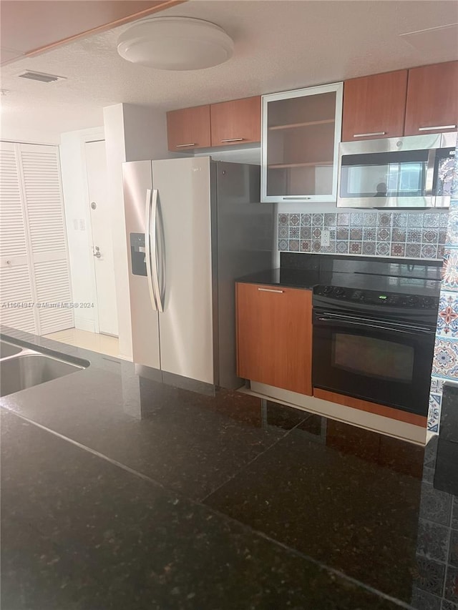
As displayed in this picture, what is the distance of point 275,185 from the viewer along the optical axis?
323 cm

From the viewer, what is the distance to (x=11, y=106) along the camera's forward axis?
11.4ft

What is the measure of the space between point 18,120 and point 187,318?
2.47 m

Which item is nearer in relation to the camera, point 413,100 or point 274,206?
point 413,100

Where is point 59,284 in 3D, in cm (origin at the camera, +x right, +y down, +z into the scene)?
(-185, -22, 505)

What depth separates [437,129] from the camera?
2.48 metres

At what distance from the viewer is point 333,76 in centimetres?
271

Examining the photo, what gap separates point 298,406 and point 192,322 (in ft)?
3.05

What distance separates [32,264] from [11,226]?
0.45m

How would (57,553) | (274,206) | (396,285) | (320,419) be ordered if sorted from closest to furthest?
(57,553)
(320,419)
(396,285)
(274,206)

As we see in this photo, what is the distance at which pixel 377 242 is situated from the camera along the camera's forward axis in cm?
311

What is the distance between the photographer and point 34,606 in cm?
59

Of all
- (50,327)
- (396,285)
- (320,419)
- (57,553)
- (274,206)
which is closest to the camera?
(57,553)

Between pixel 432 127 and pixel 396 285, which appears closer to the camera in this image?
pixel 432 127

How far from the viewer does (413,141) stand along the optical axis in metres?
2.57

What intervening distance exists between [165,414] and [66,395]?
303mm

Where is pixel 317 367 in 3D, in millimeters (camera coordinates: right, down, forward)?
(561, 400, 2945)

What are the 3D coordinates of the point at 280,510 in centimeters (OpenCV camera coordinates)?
(9, 34, 77)

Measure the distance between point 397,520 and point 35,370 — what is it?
4.42ft

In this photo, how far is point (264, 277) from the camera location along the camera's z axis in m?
3.26

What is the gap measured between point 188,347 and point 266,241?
100cm

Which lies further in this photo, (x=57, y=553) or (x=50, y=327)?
(x=50, y=327)

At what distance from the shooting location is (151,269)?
3.27 m
